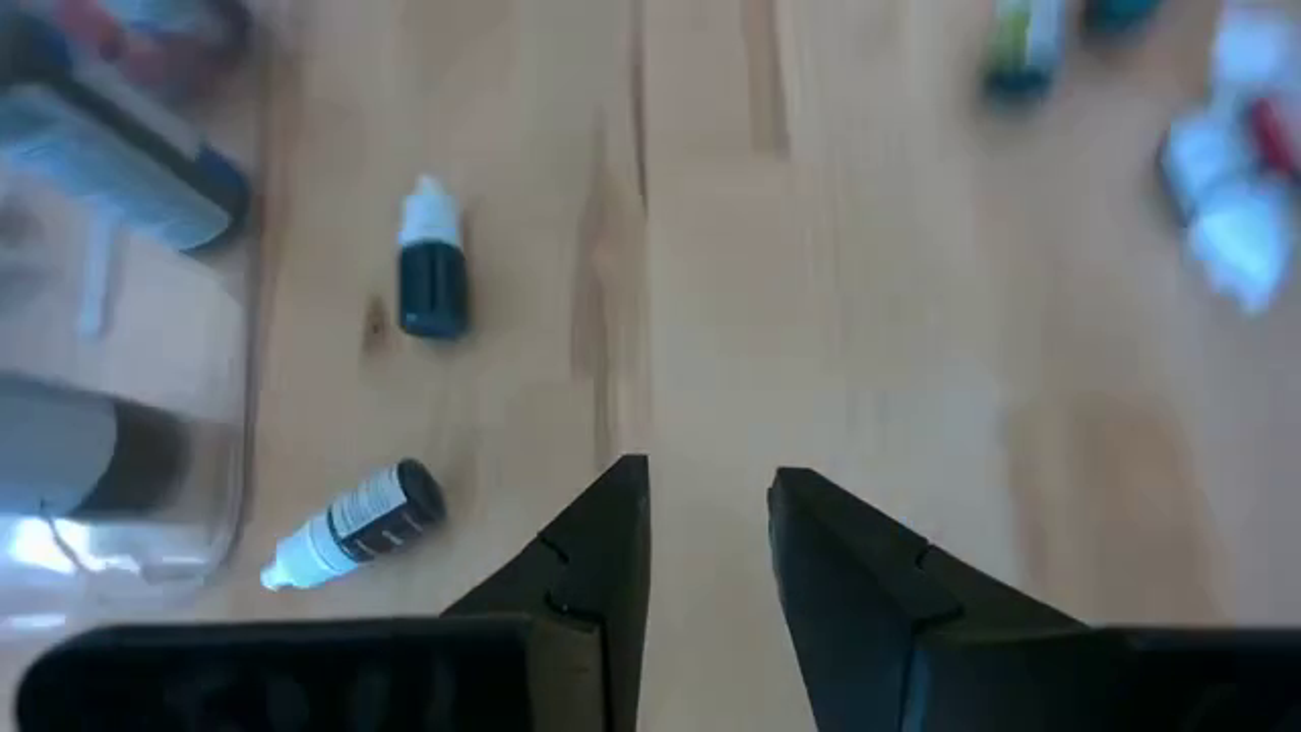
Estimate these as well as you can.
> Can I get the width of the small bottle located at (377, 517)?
1.7 centimeters
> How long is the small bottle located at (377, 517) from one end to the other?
5.0 centimeters
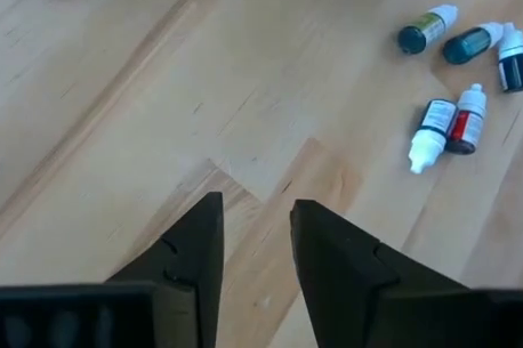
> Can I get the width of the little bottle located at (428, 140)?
1.6 centimeters
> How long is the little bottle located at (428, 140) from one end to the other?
4.8 centimeters
